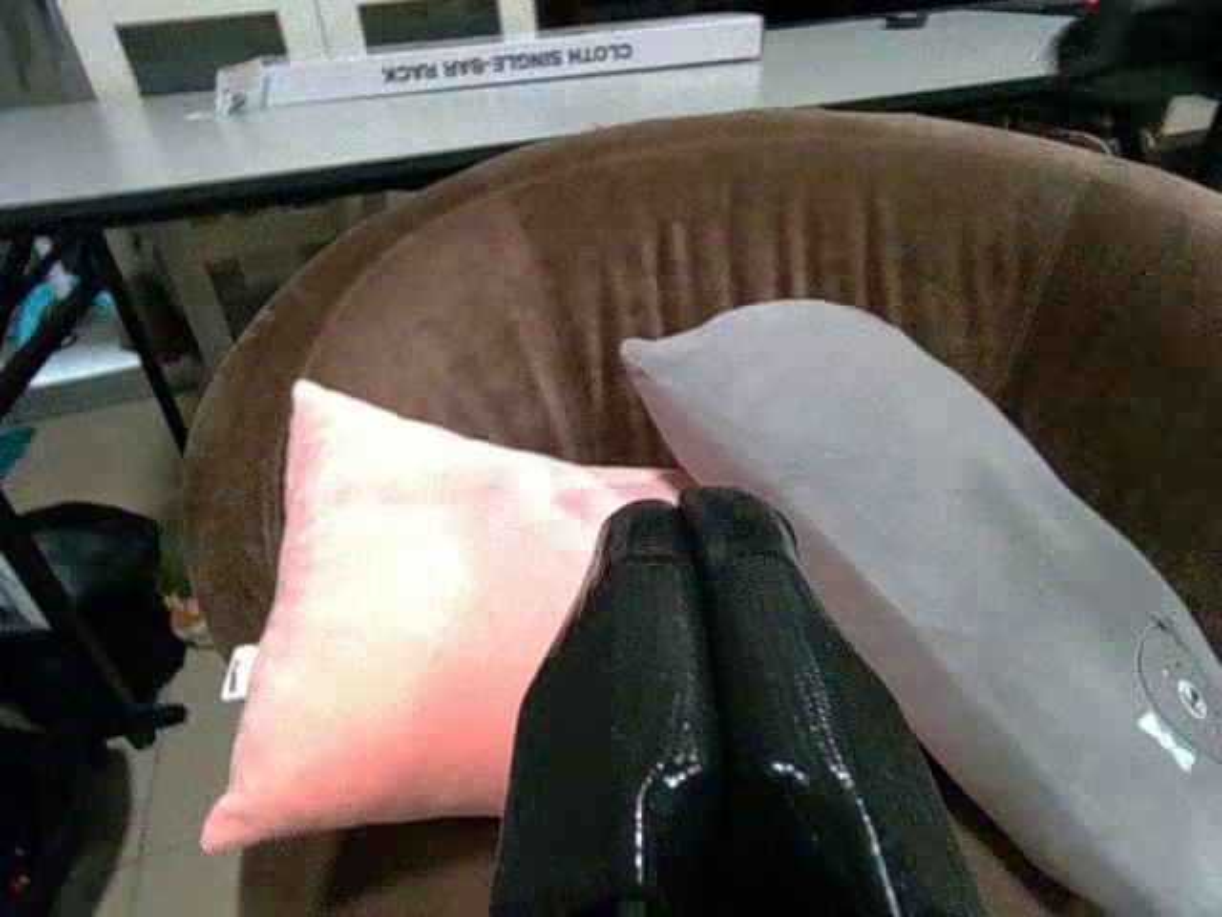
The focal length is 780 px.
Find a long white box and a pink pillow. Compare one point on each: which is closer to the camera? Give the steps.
Long white box: pixel (497, 58), depth ~ 102.7 cm
Pink pillow: pixel (421, 650), depth ~ 43.6 cm
Depths: 43.6 < 102.7
Answer: pink pillow
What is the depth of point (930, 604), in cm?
43.2
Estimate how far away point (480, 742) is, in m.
0.432
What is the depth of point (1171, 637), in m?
0.423
